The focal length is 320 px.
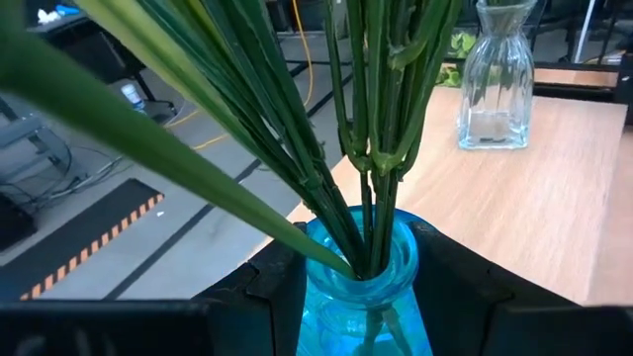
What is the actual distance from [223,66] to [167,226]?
221.9 centimetres

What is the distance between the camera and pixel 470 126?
0.913 feet

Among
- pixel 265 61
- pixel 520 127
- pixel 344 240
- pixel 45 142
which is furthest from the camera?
pixel 45 142

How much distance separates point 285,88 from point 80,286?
2254 millimetres

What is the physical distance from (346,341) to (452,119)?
0.27 meters

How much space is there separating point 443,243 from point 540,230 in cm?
16.5

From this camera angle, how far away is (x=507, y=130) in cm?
26.7

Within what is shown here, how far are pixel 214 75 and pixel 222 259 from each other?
5.983 feet

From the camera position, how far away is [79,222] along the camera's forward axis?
2265 millimetres

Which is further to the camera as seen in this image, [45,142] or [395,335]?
[45,142]

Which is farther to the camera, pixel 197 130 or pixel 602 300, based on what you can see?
pixel 197 130

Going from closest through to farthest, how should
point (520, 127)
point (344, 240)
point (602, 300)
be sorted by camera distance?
point (344, 240) < point (520, 127) < point (602, 300)

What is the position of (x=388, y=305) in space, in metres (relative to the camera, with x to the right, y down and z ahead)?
(0.021, 0.037, 0.095)

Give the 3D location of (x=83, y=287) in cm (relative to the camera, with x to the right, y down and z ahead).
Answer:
(-131.5, 59.1, 176.5)

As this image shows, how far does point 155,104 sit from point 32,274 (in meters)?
2.09

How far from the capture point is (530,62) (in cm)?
23.9

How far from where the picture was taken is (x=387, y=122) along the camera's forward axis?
7.4cm

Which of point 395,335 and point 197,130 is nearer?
point 395,335

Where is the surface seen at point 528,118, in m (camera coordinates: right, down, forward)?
(0.171, -0.052, 0.259)

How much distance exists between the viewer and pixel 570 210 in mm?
212

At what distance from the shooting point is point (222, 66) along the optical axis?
6.1cm

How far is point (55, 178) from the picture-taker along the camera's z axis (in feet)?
9.35

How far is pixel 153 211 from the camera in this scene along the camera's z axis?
218.9 centimetres
